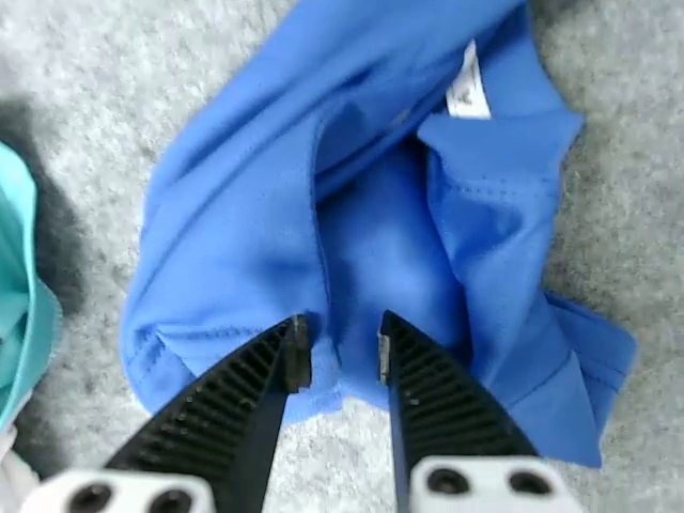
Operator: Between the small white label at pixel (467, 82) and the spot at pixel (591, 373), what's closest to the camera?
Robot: small white label at pixel (467, 82)
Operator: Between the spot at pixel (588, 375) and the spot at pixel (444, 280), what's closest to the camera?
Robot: spot at pixel (444, 280)
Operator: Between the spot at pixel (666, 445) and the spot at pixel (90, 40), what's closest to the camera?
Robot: spot at pixel (90, 40)
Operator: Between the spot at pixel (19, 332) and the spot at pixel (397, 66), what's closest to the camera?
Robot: spot at pixel (397, 66)
